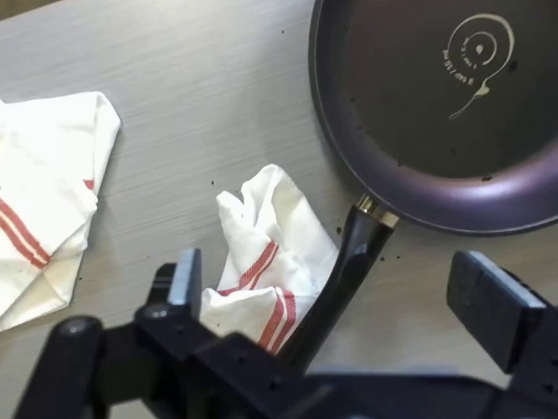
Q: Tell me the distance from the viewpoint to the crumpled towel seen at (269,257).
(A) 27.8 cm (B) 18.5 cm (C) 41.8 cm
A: (C)
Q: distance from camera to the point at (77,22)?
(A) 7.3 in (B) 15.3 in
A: (B)
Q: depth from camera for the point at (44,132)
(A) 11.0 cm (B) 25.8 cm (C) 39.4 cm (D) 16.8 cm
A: (C)
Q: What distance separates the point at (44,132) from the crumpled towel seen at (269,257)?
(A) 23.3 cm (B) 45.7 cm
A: (A)
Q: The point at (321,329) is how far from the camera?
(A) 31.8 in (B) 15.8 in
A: (B)
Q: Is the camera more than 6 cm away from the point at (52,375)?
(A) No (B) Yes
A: (B)
